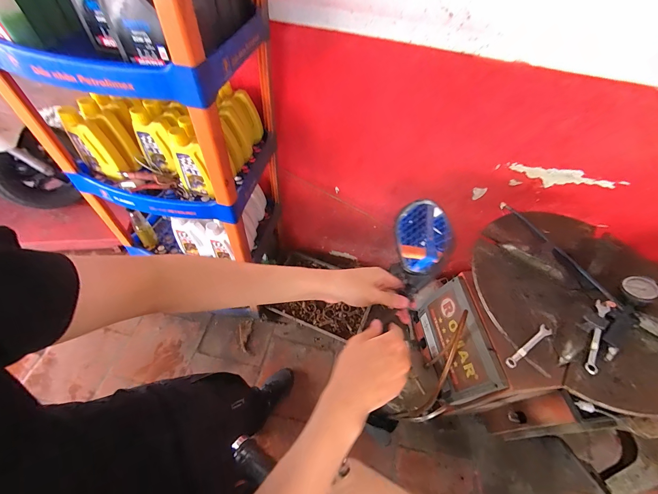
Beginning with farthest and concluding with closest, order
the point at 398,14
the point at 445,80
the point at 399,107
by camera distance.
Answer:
the point at 399,107
the point at 445,80
the point at 398,14

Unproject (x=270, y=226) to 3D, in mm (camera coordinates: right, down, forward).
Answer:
(-276, -98, 1372)

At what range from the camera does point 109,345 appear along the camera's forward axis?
1.271 meters

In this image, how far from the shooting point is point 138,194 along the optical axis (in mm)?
839

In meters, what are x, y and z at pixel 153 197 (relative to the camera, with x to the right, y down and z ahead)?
(-0.507, -0.145, 0.844)

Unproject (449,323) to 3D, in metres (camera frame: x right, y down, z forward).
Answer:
(0.406, 0.259, 0.981)

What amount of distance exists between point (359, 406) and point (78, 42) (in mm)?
992

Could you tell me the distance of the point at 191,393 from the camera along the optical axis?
578 millimetres

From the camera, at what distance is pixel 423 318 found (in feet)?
3.767

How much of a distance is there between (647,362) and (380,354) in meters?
0.724

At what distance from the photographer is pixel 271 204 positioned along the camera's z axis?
135.6 cm

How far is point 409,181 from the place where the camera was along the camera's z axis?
3.800ft

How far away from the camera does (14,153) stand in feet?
4.319

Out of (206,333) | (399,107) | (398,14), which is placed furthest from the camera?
(206,333)

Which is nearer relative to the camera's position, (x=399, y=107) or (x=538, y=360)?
(x=538, y=360)

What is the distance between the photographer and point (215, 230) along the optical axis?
3.408 ft

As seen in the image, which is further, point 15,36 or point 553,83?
point 553,83

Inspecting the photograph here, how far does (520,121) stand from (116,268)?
1057 millimetres

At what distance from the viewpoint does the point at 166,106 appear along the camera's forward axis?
854mm

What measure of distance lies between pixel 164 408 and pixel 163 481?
0.363ft

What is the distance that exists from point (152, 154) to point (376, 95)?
2.359ft

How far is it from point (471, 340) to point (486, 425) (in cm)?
48.0

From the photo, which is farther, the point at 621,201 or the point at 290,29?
the point at 621,201
